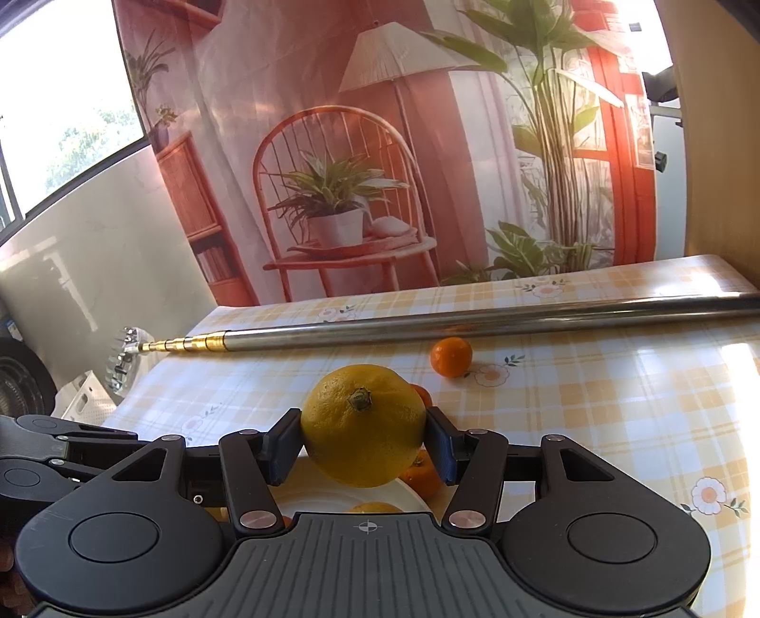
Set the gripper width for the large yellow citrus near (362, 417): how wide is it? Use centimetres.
4.5
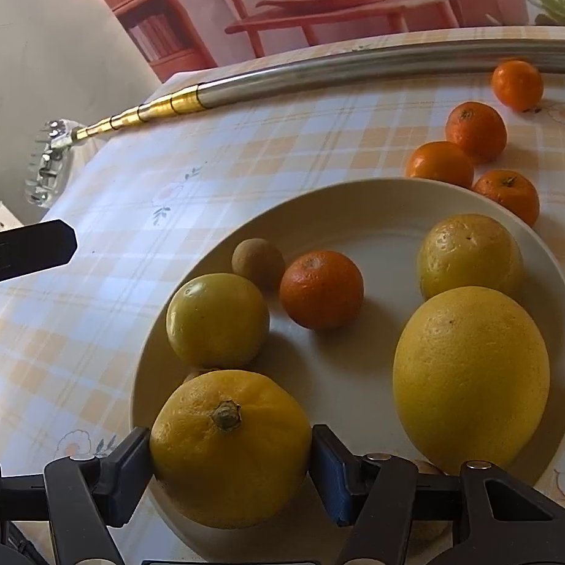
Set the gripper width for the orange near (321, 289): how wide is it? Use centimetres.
3.7
